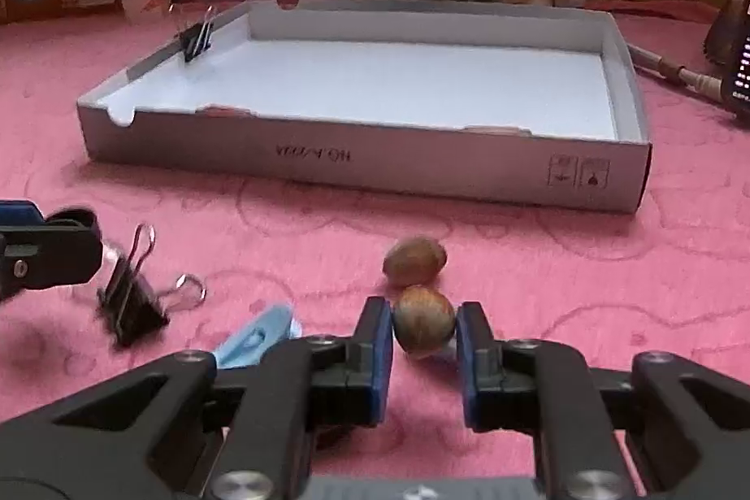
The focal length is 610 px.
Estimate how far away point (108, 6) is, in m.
0.655
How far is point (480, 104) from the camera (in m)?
0.366
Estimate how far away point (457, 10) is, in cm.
45.8
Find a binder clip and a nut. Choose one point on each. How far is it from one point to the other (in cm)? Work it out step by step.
Binder clip: at (133, 311), depth ≈ 19.3 cm
Nut: at (413, 260), depth ≈ 21.8 cm
Gap in the image plane ≈ 10.0 cm
Depth gap = 21.8 - 19.3 = 2.5 cm
Total distance = √(gap in the image plane² + depth gap²) = √(10.0² + 2.5²) = 10.3 cm
